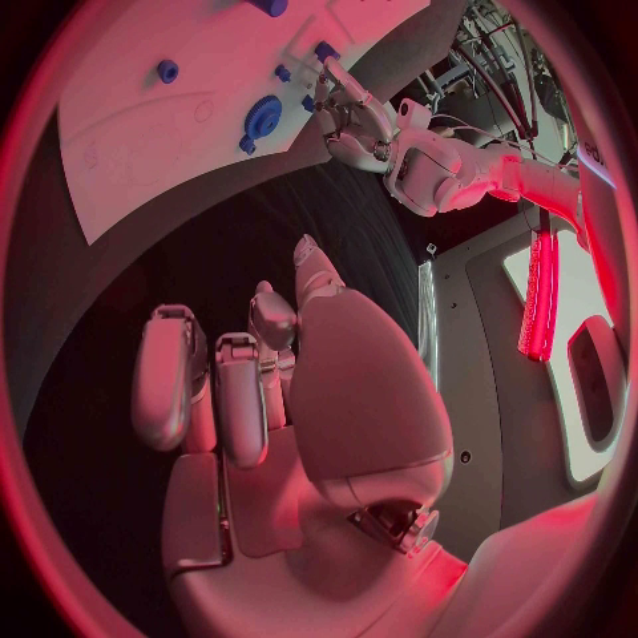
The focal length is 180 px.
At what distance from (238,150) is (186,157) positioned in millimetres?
98

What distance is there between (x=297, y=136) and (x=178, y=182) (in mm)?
282

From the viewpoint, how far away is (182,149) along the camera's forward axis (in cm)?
13.7

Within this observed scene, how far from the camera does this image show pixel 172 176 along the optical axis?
0.502 ft

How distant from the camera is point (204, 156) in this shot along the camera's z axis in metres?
0.175

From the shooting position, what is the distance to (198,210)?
27.2 cm

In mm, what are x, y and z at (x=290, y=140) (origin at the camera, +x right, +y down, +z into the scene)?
(-52, -309, 313)

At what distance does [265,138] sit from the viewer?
24.8 centimetres

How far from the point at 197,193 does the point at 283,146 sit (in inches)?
7.93

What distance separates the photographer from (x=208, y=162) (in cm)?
19.1

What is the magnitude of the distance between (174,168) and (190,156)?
0.023 meters

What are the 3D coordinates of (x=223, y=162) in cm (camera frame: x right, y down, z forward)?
(-14.2, -19.5, 21.9)

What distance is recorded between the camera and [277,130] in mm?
252

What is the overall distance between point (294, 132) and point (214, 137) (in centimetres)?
20.3

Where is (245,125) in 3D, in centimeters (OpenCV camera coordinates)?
(-9.7, -21.7, 18.4)

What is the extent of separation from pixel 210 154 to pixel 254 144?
90mm

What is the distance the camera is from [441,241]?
224.5 centimetres

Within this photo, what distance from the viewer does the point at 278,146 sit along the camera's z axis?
11.90 inches
